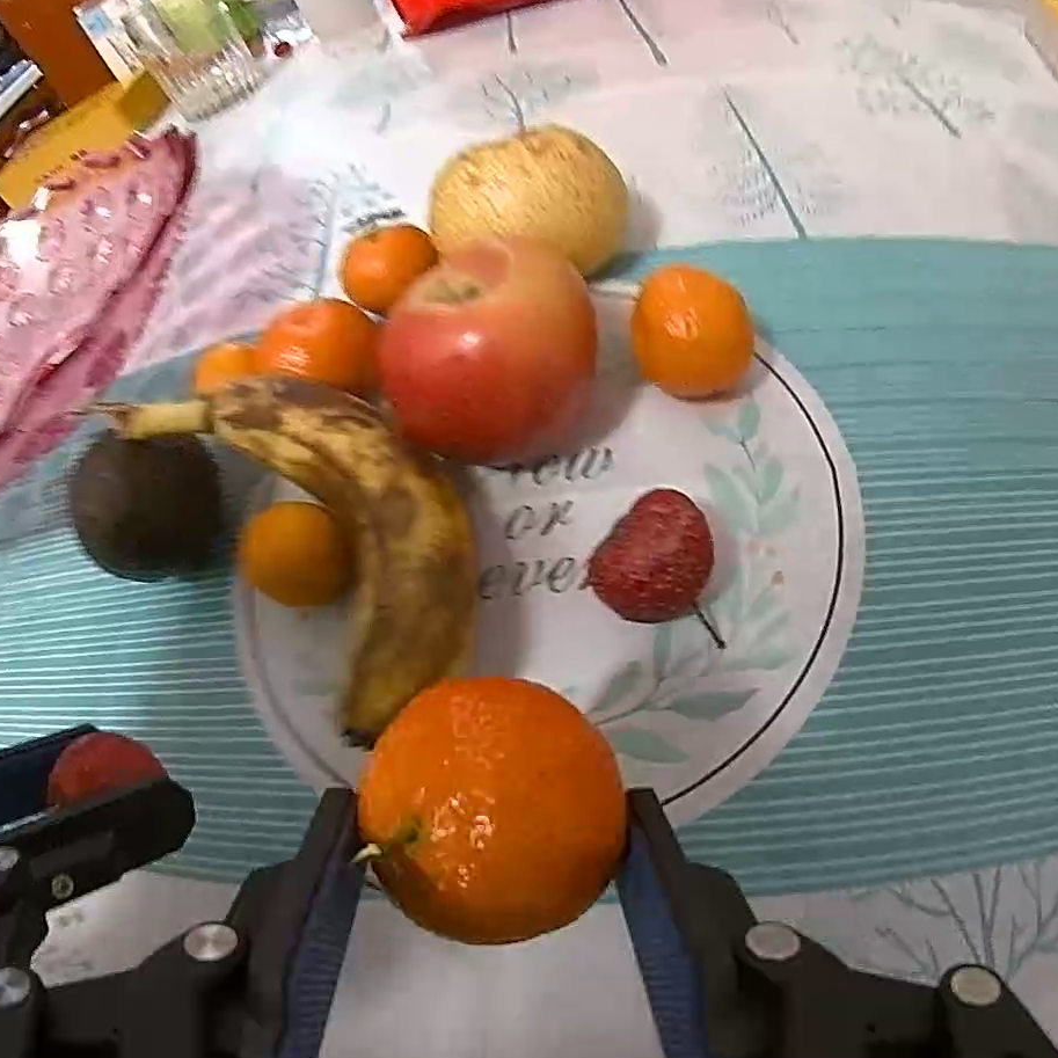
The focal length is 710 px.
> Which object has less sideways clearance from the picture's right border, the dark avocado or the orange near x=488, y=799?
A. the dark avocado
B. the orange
B
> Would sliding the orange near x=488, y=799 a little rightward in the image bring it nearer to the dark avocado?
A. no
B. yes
A
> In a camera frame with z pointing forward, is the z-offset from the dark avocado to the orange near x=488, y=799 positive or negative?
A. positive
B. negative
B
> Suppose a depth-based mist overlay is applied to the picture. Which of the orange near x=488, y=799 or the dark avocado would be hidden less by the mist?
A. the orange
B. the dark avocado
A
